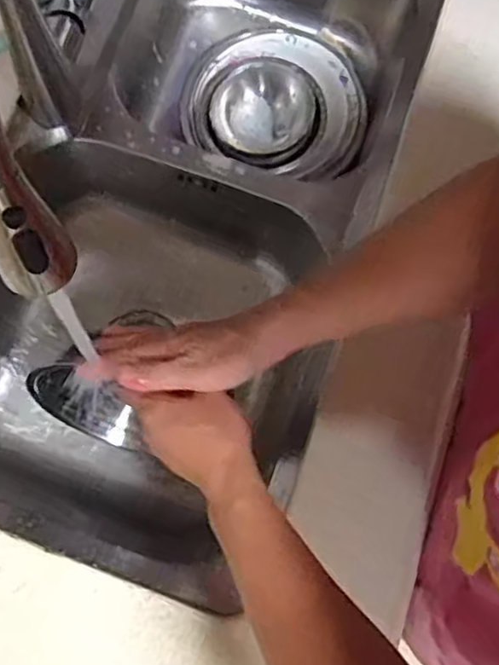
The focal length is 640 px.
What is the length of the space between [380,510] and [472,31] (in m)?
0.51

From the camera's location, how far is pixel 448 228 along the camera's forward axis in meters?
0.46

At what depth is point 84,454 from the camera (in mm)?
826

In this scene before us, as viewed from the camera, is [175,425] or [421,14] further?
[421,14]

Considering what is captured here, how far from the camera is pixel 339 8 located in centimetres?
85.8

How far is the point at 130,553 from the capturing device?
2.049ft

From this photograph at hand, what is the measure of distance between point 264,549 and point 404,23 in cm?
64.4

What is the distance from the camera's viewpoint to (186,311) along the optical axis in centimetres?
83.6

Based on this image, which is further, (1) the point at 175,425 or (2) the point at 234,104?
(2) the point at 234,104

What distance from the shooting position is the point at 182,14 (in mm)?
873

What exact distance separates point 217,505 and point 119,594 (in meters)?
0.18

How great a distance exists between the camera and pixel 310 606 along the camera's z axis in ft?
1.44

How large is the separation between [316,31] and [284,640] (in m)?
0.78

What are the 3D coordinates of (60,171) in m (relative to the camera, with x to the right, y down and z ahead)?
(-0.240, -0.205, 0.782)

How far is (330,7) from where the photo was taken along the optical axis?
86.0cm

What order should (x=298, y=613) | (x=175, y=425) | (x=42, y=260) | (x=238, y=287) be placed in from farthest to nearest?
1. (x=238, y=287)
2. (x=175, y=425)
3. (x=298, y=613)
4. (x=42, y=260)

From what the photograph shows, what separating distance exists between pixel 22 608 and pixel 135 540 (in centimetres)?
12.9

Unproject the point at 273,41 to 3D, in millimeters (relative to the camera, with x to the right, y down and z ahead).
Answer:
(33, -390, 822)

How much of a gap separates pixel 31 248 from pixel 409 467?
44.8cm

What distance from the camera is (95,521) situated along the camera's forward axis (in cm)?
68.0

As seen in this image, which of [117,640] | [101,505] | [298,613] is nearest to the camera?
[298,613]

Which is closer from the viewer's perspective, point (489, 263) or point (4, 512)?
point (489, 263)

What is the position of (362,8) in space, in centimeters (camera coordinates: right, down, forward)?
(15.6, -44.6, 84.9)
